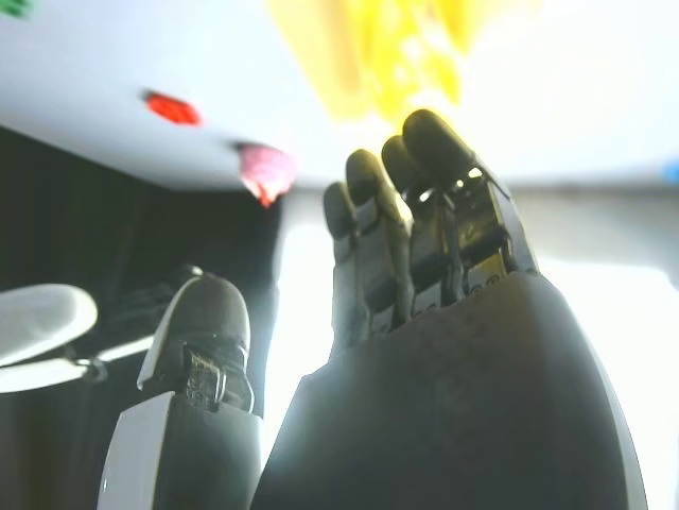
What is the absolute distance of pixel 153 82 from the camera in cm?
33.9

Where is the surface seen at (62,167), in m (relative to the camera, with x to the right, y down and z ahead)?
(-0.525, -0.181, 0.599)

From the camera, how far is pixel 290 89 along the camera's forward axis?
319 mm

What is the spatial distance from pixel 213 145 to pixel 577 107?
0.425 metres

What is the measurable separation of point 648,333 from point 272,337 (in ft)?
1.759

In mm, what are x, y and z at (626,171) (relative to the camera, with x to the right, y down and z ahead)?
(282, -107, 371)

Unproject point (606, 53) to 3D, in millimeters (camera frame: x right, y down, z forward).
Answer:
(155, -138, 218)

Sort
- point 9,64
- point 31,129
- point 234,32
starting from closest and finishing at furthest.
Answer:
1. point 234,32
2. point 9,64
3. point 31,129

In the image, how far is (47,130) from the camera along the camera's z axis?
497 mm

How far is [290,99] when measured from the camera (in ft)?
1.095

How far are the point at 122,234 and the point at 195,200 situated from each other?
0.155m

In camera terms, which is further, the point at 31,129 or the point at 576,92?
the point at 31,129

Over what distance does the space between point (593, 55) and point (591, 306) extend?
297 millimetres

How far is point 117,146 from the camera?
533mm

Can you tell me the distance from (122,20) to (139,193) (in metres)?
0.537

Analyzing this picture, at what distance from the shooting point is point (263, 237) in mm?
662

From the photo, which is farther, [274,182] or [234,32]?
[274,182]

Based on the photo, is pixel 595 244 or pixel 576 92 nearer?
pixel 576 92

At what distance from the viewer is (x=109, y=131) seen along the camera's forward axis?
0.475 m

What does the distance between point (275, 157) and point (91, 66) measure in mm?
200

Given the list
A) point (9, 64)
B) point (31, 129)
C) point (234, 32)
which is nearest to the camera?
point (234, 32)

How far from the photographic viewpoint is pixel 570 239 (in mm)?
439

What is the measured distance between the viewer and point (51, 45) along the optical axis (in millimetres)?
298
